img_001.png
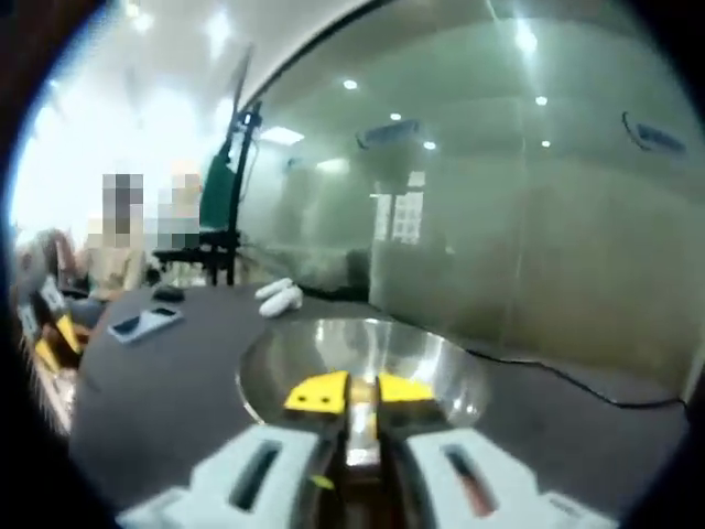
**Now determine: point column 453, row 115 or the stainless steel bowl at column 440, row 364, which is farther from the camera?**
point column 453, row 115

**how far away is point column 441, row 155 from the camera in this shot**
506 millimetres

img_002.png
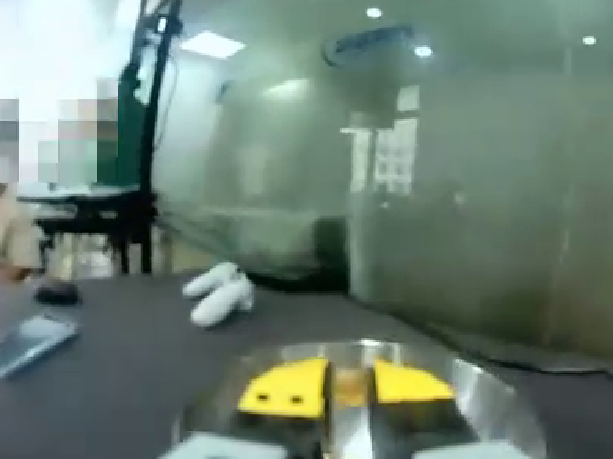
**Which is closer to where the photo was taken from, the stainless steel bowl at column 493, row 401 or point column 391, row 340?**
the stainless steel bowl at column 493, row 401

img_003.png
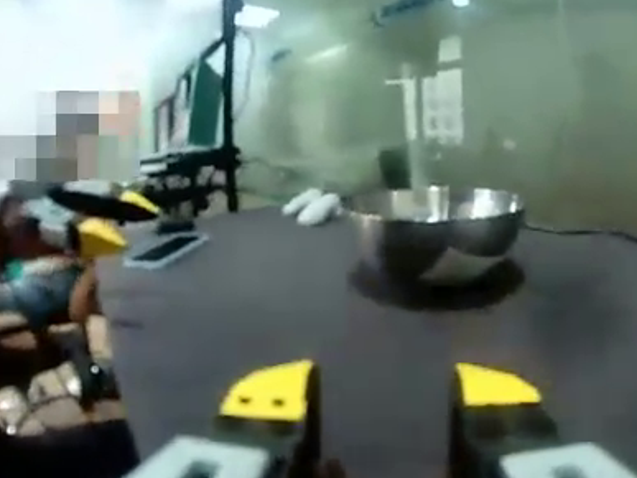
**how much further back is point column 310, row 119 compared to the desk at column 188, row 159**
232 millimetres

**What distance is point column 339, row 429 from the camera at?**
176 millimetres

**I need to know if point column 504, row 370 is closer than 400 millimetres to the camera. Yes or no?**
yes

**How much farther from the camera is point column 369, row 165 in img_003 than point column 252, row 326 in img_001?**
551 millimetres

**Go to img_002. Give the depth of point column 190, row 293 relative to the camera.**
553 millimetres

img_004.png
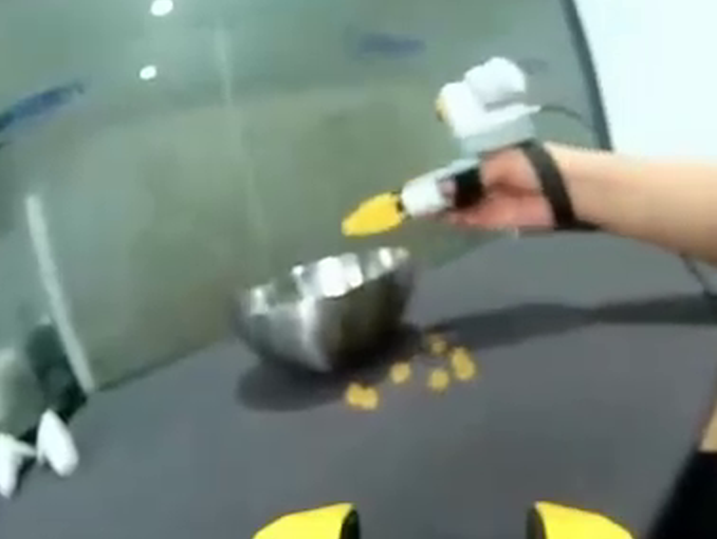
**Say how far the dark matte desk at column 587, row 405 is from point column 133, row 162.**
748 millimetres

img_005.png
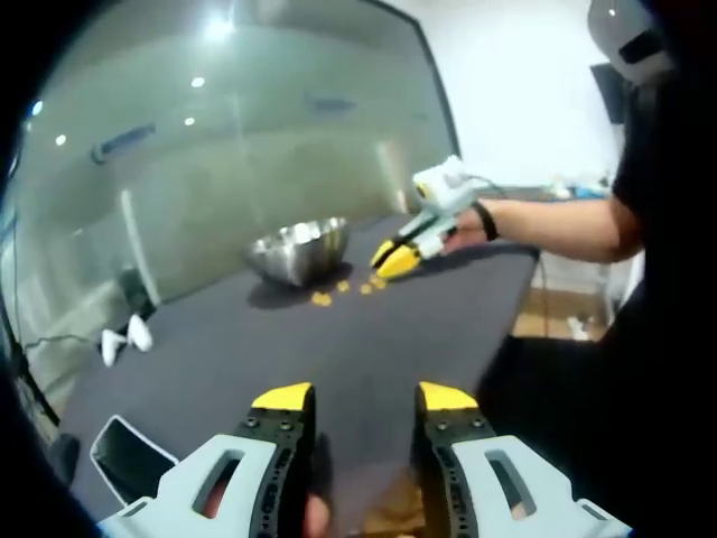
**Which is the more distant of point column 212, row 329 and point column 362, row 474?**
point column 212, row 329

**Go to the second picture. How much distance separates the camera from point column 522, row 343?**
397 millimetres

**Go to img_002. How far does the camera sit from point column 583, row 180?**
324 millimetres

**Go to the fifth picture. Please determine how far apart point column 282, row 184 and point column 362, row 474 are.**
797 millimetres

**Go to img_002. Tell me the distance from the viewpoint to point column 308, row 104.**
733 millimetres

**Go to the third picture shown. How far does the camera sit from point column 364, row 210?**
401 millimetres

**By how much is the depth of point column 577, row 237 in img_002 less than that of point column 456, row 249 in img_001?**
162 millimetres

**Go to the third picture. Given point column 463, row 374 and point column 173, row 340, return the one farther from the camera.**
point column 173, row 340

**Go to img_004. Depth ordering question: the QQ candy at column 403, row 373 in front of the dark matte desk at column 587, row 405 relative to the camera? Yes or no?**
no

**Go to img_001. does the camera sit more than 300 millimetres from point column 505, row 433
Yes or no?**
no

